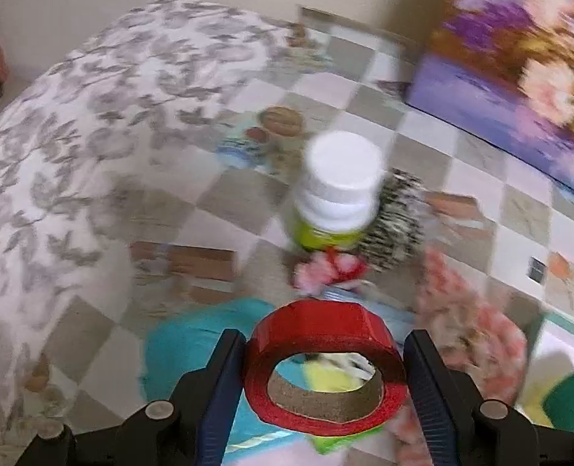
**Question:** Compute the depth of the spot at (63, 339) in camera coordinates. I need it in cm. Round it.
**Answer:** ~26 centimetres.

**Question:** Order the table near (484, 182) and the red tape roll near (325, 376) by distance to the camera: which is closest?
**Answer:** The red tape roll.

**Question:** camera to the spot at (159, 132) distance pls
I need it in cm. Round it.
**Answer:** ~38 centimetres.

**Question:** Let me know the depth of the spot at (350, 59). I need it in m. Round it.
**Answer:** ~0.45 metres.

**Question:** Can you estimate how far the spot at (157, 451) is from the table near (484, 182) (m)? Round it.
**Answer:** ~0.40 metres.

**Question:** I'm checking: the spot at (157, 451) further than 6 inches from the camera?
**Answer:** No.

